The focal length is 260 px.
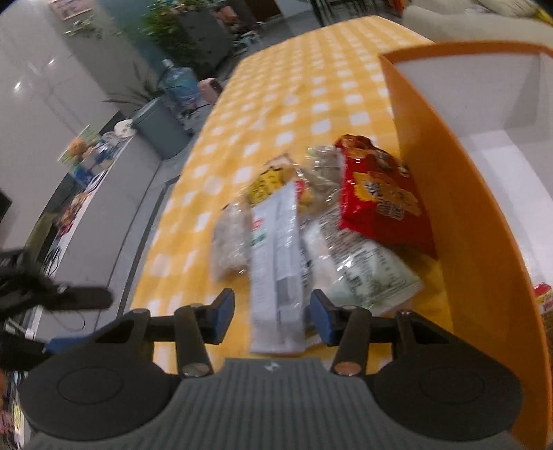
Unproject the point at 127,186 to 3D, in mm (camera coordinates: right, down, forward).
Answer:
(-865, -283, 1375)

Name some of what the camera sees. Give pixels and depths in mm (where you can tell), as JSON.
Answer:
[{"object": "red bag", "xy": [377, 197], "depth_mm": 151}, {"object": "white packet", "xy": [276, 263], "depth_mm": 183}, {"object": "orange box", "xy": [459, 224]}, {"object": "red pack", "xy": [544, 304]}]

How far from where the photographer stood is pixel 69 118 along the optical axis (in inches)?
47.45

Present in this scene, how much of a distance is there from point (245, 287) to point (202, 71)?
3003 millimetres

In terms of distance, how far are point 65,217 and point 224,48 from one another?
117.16 inches

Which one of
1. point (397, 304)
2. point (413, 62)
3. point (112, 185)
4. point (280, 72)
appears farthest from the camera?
point (112, 185)

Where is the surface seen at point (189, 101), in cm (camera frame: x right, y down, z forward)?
(-81.1, -130.2, 223.9)

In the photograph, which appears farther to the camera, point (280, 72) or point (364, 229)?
point (280, 72)

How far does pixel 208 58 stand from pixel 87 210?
7.768 ft

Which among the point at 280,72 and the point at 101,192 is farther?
the point at 101,192

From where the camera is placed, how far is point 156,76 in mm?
1958

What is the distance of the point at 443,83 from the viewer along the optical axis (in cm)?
16.5

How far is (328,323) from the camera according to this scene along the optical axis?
0.304ft

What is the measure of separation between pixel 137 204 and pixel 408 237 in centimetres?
157.3

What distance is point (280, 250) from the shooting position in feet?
0.613

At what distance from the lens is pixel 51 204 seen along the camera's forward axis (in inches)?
44.07

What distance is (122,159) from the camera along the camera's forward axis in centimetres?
134.8

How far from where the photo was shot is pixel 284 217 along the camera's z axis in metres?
0.199
